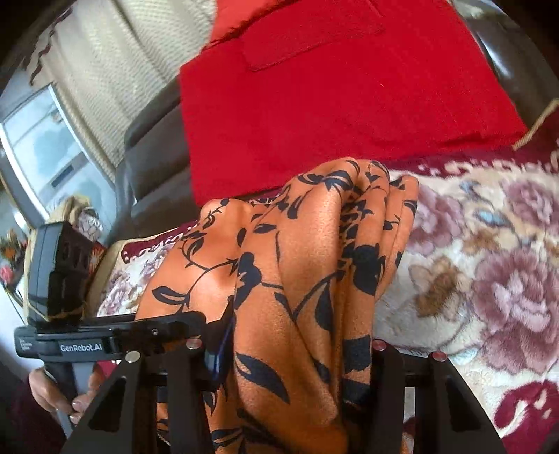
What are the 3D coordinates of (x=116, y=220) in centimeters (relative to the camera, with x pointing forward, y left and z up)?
(82.7, 83.2, 12.7)

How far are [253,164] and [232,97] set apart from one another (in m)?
0.201

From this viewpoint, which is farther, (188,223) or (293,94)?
(188,223)

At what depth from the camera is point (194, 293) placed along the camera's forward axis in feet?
0.507

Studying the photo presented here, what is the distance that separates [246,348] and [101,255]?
36.65 inches

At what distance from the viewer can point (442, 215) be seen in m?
0.195

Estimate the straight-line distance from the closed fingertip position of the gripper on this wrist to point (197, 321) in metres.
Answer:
0.065

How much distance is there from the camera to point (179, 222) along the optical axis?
595mm

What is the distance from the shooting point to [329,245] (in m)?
0.085

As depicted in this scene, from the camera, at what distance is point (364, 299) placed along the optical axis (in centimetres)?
7.8

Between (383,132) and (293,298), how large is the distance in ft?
1.293

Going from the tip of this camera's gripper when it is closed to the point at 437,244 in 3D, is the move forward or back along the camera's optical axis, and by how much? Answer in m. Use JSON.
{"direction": "forward", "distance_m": 0.044}

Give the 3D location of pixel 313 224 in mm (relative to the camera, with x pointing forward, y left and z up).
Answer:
(90, -13, 9)

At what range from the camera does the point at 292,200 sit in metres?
0.109

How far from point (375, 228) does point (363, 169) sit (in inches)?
1.78

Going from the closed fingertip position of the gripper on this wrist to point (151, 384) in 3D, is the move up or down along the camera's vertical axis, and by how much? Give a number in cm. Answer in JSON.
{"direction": "down", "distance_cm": 1.8}

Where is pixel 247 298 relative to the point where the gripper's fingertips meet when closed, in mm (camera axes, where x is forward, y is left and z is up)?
(-43, 16, 14)

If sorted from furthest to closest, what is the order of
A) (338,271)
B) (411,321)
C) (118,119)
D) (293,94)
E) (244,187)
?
1. (118,119)
2. (244,187)
3. (293,94)
4. (411,321)
5. (338,271)

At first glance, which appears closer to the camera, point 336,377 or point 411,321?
point 336,377

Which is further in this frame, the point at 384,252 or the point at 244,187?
the point at 244,187

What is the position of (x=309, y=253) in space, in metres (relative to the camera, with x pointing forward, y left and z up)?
(0.085, -0.011, -0.003)

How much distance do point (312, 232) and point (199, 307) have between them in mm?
110

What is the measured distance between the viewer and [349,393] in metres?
0.064

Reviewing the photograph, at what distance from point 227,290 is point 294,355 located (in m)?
0.094

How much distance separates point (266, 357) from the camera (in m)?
0.070

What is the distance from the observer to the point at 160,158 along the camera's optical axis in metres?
0.610

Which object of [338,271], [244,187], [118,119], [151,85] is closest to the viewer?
[338,271]
